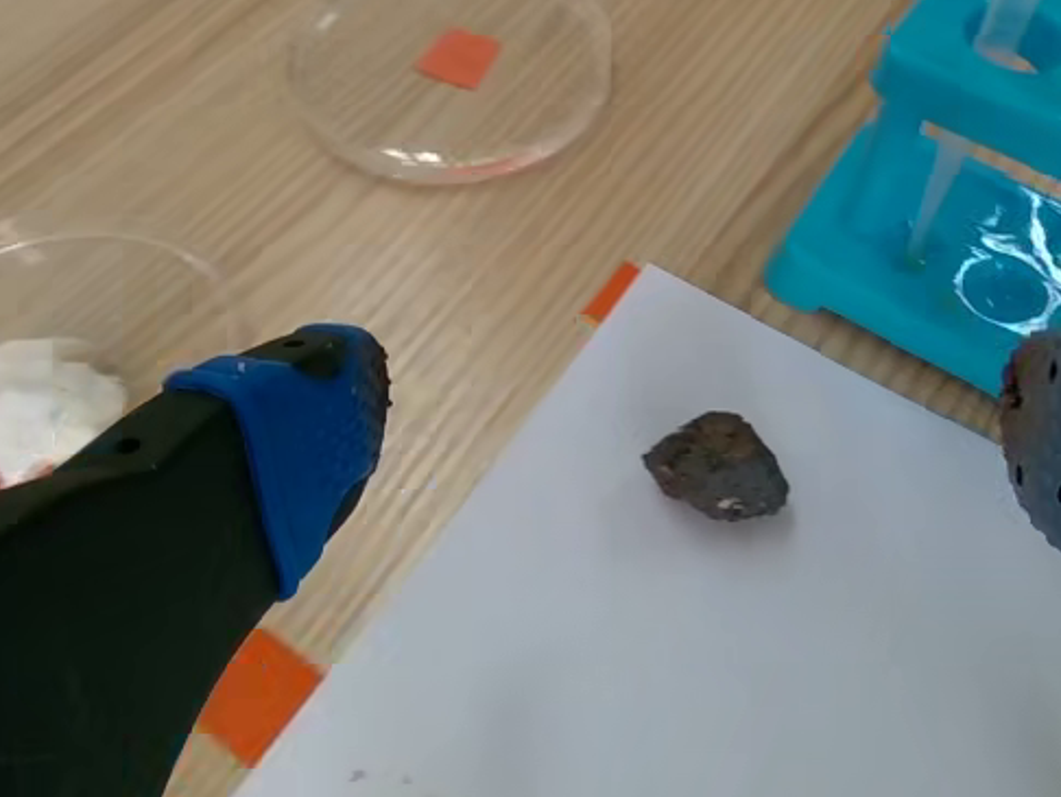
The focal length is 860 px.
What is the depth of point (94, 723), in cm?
7.0
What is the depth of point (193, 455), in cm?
7.9
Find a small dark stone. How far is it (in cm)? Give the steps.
Location: (717, 468)
Opposite edges: (684, 423), (747, 518)
Size in pixels = √((747 − 684)² + (518 − 423)²) = 114 px
Actual size ≈ 2.3 cm
Depth = focal length × actual size ÷ size in pixels = 860 × 2.3 ÷ 114 = 17.4 cm
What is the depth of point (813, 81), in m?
0.25
